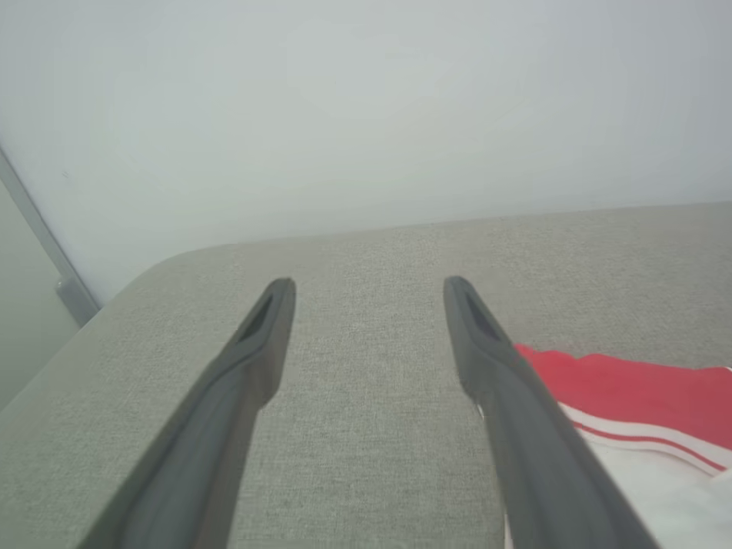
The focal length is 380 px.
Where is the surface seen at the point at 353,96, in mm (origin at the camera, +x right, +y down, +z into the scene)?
(-19, -264, 549)

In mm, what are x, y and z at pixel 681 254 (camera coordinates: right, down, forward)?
(291, -18, 327)

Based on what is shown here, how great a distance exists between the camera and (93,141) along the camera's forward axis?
633mm

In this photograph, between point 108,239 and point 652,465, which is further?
point 108,239

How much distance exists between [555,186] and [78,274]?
96.2 cm

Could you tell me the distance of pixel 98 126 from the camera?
0.617m

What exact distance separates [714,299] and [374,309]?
26.9 cm

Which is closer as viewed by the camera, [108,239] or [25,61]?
[25,61]

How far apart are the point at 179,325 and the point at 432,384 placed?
0.819ft

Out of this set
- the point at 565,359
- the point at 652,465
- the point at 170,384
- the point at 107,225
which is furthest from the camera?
the point at 107,225

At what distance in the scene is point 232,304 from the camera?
380 millimetres

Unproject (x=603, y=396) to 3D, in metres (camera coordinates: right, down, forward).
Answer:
(0.145, 0.075, 0.224)

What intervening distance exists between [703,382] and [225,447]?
27.7cm

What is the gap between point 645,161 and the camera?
55.3 centimetres

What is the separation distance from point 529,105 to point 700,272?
33.7 cm

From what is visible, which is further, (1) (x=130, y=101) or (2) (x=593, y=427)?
(1) (x=130, y=101)

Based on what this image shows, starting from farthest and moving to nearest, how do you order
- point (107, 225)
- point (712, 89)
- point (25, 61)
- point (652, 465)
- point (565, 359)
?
point (107, 225), point (25, 61), point (712, 89), point (565, 359), point (652, 465)

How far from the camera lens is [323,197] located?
645 millimetres

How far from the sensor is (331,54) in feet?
1.708

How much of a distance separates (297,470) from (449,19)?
54.2 centimetres

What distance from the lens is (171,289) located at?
436 mm

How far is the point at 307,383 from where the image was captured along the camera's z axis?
27.7 centimetres

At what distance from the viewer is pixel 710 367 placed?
0.225 meters
